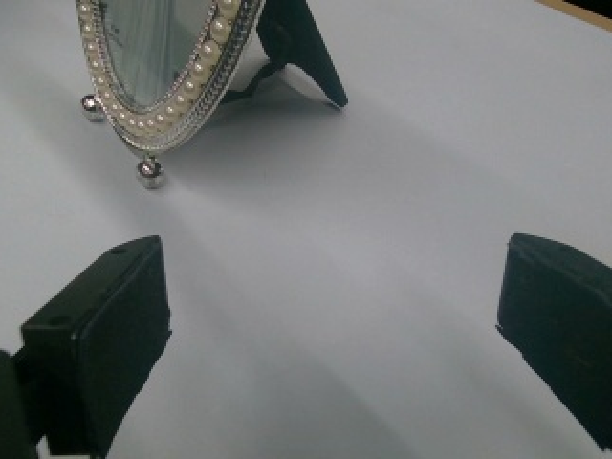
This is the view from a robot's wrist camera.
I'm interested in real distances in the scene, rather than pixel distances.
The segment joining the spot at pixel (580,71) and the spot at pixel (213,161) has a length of 0.271 m.
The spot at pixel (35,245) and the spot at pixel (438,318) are 0.151 m apart.
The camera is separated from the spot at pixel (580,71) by 0.296 m.
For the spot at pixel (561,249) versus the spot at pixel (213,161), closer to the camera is the spot at pixel (561,249).
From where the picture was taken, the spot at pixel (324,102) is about 0.232 m away.
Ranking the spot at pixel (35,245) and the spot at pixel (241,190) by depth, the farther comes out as the spot at pixel (241,190).
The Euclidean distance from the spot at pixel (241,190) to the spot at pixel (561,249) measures 0.126 m.
